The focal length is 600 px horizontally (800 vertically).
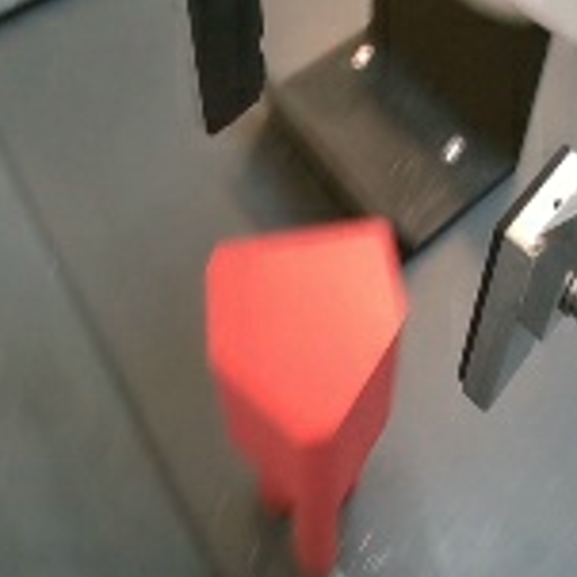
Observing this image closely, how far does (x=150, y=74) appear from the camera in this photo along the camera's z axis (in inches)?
14.81

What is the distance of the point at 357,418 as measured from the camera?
0.16m

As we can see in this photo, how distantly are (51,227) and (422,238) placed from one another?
19.3 cm

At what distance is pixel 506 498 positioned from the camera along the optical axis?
237 millimetres

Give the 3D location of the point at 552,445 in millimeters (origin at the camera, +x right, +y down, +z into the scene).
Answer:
(113, 50, 246)

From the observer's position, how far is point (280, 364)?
0.15 meters

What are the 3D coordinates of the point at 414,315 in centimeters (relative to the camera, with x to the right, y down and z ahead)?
(6.0, 1.0, 28.2)

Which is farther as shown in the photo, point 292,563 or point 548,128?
point 548,128

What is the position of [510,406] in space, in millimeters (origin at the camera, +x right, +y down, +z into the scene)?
(98, 39, 256)

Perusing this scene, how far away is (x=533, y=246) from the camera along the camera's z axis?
0.10 m

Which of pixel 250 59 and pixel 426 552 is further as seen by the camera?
pixel 426 552

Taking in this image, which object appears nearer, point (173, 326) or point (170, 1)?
point (173, 326)

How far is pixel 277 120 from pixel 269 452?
0.21m

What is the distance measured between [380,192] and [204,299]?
0.325ft

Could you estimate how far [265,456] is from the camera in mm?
167

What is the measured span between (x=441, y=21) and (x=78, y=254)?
0.692ft

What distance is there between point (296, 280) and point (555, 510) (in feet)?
0.47

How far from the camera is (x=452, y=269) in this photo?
11.55 inches

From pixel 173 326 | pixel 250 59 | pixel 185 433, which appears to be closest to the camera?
pixel 250 59

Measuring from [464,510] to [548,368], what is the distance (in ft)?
0.22

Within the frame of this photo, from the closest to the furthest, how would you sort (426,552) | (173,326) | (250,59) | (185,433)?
(250,59), (426,552), (185,433), (173,326)

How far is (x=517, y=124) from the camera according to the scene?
0.995ft

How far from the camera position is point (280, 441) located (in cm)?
15.3
